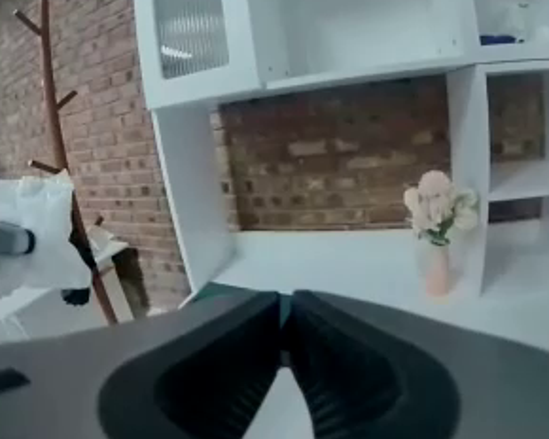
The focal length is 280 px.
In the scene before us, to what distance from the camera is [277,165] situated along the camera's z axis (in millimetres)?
909

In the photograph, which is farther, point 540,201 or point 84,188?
point 84,188

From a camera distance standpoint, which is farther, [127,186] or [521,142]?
[127,186]

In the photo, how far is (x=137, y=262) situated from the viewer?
1.33m

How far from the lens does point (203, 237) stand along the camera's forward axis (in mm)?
836

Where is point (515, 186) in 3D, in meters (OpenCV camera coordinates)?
(0.488, -0.043, 0.476)

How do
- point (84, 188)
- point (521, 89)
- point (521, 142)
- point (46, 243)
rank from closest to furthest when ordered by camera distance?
point (46, 243)
point (521, 89)
point (521, 142)
point (84, 188)

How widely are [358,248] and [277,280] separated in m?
0.25

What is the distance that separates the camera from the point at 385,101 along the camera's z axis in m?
0.72

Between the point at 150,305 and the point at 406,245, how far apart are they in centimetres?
124.1

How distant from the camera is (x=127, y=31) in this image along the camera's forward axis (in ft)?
2.89

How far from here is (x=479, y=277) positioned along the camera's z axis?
0.54 meters

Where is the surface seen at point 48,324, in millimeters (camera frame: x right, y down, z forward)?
(-802, 415, 895)

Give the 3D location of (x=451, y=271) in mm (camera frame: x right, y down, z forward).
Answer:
(419, 140, 634)

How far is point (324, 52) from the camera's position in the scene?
2.150 feet

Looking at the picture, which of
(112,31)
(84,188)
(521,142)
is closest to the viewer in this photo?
(521,142)

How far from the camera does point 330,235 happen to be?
2.815 feet

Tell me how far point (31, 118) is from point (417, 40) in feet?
6.12

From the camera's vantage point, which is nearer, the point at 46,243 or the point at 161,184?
the point at 46,243

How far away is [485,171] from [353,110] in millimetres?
421

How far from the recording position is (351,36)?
0.62 metres

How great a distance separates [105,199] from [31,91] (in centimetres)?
78.5

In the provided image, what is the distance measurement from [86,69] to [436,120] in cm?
138.4
